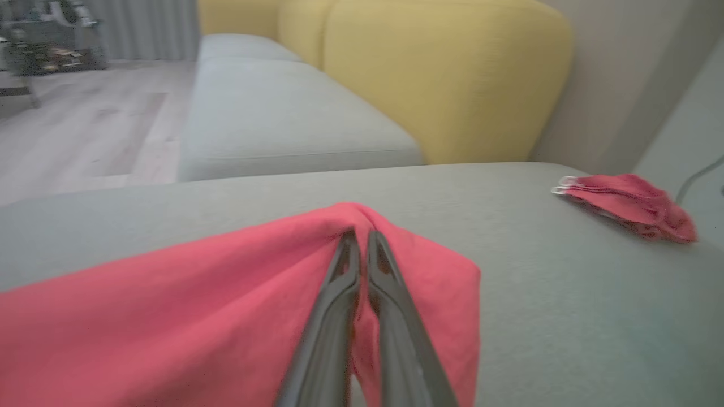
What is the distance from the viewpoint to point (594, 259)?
0.331 metres

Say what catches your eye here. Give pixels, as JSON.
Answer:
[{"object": "red garment", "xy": [169, 305]}]

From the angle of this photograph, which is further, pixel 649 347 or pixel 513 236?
pixel 513 236

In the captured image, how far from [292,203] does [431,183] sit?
0.219 metres

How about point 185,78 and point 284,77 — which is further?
point 185,78

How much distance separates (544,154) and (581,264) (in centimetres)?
59.3

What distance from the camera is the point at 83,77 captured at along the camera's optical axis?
2.027m

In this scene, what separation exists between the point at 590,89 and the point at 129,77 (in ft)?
9.869

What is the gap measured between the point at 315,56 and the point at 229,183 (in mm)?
1437

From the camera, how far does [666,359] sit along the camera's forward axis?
0.783 ft

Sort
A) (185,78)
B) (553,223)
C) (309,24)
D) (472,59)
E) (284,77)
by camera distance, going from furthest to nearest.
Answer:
1. (185,78)
2. (309,24)
3. (284,77)
4. (472,59)
5. (553,223)

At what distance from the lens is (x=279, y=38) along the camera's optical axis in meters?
2.324

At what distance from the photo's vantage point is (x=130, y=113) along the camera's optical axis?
5.016 feet

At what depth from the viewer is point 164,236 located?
27.8 centimetres

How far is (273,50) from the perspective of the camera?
174.4cm

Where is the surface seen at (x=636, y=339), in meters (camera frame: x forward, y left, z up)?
(0.250, -0.262, -0.118)

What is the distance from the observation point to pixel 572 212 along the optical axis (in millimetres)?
416

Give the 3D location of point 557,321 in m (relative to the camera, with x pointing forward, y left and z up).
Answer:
(0.251, -0.182, -0.098)
